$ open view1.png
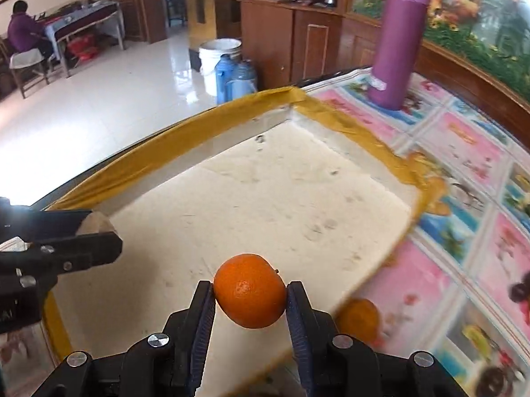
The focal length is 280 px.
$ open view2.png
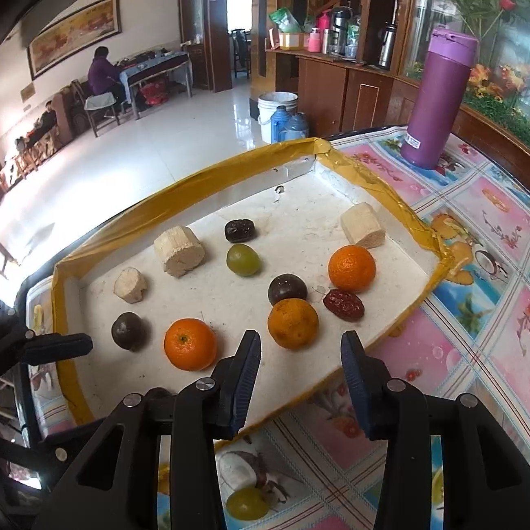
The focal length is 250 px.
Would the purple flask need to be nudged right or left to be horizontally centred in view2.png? left
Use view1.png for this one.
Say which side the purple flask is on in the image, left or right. right
